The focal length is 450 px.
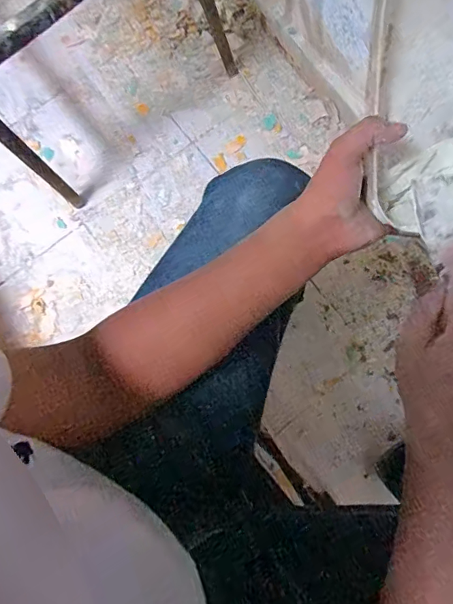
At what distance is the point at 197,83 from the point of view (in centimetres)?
104.8

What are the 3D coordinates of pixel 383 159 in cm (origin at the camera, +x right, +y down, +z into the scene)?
(14.5, -13.2, 39.3)

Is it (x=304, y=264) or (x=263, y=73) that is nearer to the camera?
(x=304, y=264)

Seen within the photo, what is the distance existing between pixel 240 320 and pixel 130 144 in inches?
32.03

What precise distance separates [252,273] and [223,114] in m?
0.769

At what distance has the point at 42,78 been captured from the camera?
1.106 meters

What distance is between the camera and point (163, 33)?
1053 millimetres

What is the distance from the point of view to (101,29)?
1.110 metres

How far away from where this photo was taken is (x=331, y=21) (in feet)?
2.528

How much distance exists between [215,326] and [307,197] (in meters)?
0.136

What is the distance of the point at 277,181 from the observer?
44.7 cm

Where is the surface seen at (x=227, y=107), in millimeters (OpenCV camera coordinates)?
(4, -469, 1039)

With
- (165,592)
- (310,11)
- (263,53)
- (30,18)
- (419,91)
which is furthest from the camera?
(263,53)

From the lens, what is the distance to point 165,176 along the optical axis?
41.44 inches

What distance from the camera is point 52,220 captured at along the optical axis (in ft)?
3.480

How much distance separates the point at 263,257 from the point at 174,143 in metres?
0.763

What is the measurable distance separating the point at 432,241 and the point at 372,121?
0.113 m

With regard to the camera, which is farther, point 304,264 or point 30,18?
point 30,18

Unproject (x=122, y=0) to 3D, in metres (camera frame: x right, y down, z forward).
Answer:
(-0.267, -0.780, 1.108)

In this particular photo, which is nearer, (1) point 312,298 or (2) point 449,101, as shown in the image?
(2) point 449,101

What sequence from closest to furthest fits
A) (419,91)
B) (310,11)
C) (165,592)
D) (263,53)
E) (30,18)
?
(165,592)
(419,91)
(30,18)
(310,11)
(263,53)

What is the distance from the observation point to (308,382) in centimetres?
95.9

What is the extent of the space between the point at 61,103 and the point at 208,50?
38.4cm
